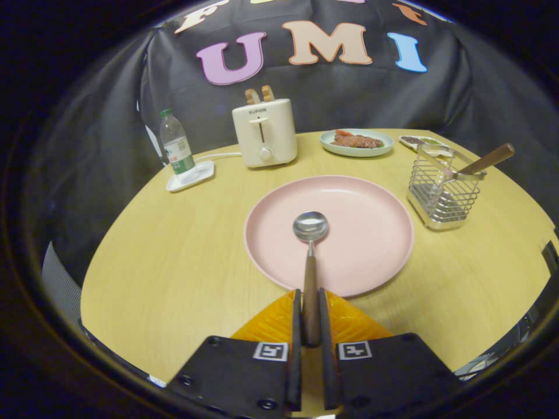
camera range to the little white tray @ x=191, y=176: 483 mm
camera range to the small dish @ x=423, y=138: 475 mm
camera range to the round wooden counter @ x=168, y=280: 227 mm
camera range to the spoon @ x=311, y=244: 219 mm
camera range to point x=360, y=322: 82 mm
camera range to the cream toaster @ x=264, y=132: 384 mm
camera range gap point x=325, y=185 over point x=435, y=326: 213 mm
sensor-to-big pink plate @ x=365, y=233 distance: 228 mm
